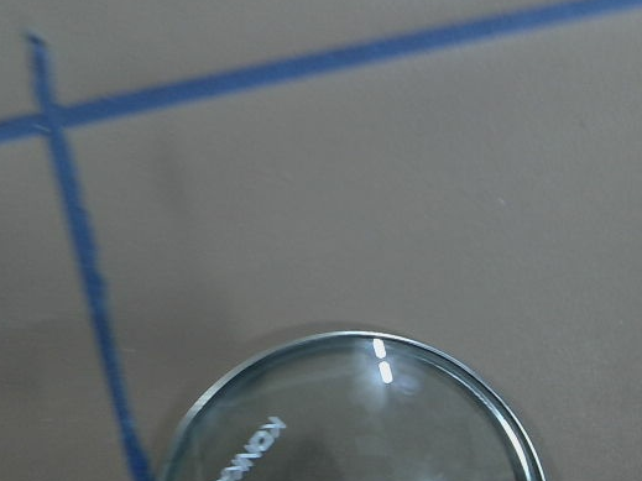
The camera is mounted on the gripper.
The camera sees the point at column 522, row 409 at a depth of twenty-six centimetres.
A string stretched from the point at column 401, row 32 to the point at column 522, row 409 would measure eighteen centimetres.
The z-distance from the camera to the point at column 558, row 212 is twenty-seven centimetres.
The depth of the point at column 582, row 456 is twenty-six centimetres.
